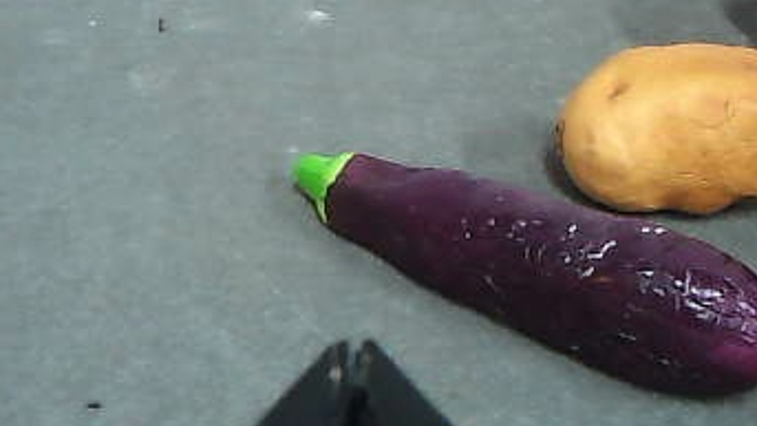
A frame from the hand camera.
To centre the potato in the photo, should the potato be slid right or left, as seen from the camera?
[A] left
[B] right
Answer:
[A]
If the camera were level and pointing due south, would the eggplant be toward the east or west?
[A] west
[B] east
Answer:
[A]
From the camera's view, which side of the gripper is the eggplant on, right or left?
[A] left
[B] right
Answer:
[B]
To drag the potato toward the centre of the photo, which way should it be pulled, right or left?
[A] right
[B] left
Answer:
[B]
